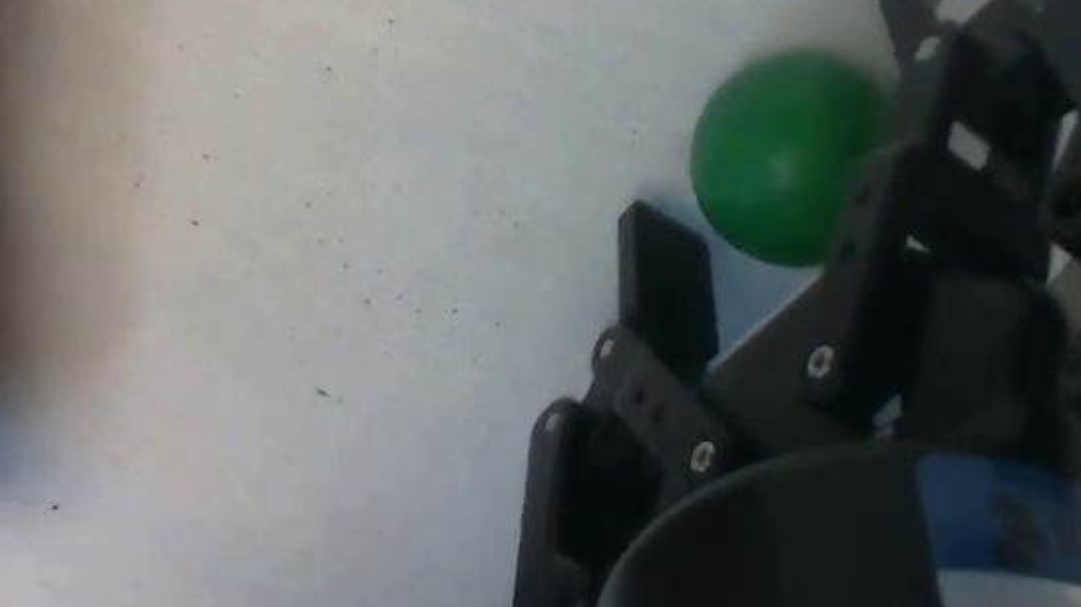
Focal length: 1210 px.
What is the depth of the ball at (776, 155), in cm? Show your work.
Real size ≈ 4.2 cm
Edges: (732, 245), (829, 52)
Apparent size = √((829 - 732)² + (245 - 52)²) = 216 px
Depth = focal length · real size / apparent size = 1210 · 4.2 / 216 = 23.5 cm
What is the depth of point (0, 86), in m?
0.267
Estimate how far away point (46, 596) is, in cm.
37.9
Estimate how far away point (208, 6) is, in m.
0.254
